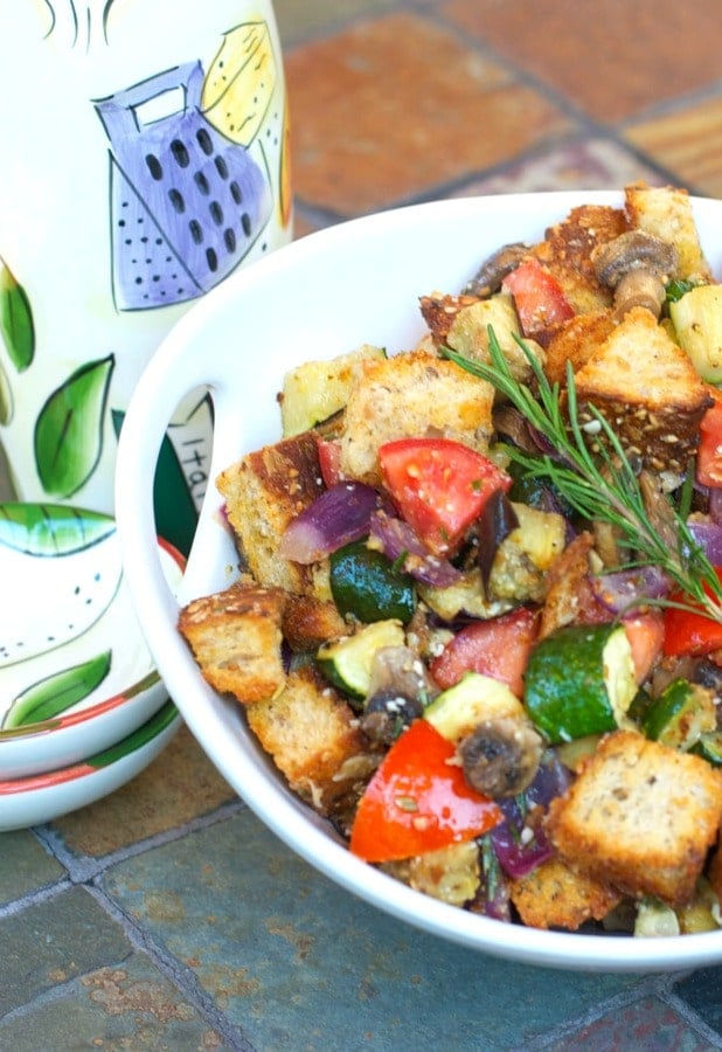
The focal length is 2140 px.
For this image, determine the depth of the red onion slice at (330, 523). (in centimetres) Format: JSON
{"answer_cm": 52.1}
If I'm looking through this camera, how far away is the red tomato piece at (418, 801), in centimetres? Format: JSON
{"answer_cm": 47.3}
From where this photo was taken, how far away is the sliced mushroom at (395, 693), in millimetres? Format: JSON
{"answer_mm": 487}
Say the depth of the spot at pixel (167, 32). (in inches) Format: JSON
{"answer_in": 22.6}
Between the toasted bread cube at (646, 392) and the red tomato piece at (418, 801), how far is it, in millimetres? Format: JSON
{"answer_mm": 112}
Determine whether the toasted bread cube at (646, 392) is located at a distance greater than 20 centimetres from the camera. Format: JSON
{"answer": true}
